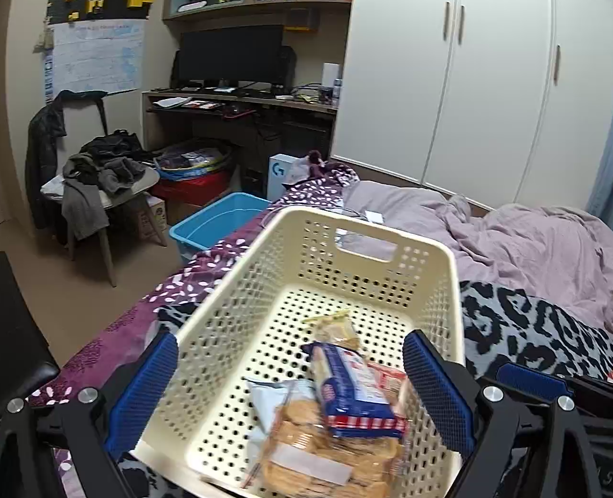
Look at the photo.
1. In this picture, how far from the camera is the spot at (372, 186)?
Approx. 1122 mm.
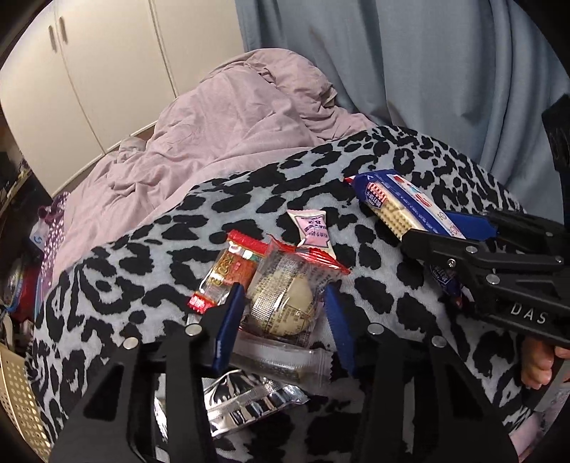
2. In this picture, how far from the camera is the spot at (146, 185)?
Approx. 470 mm.
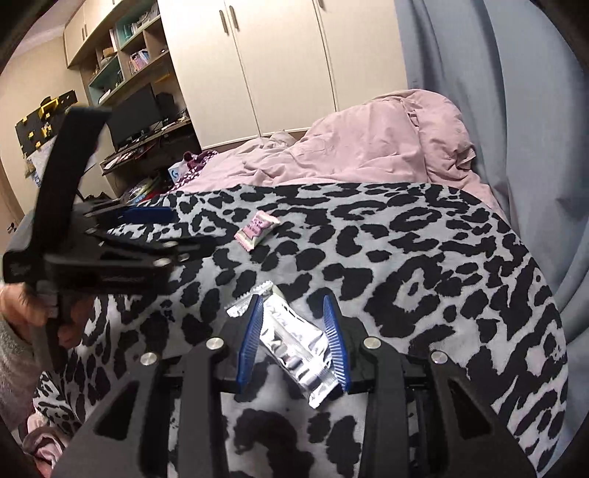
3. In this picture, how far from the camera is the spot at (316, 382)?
Approx. 107 mm.
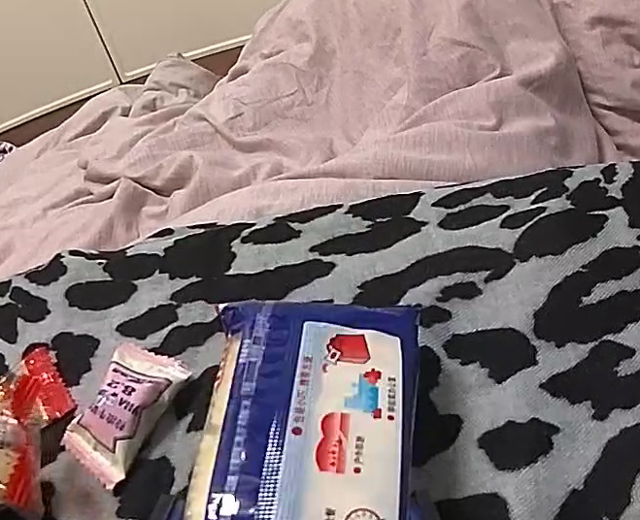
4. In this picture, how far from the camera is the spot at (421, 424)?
Approx. 157 mm.
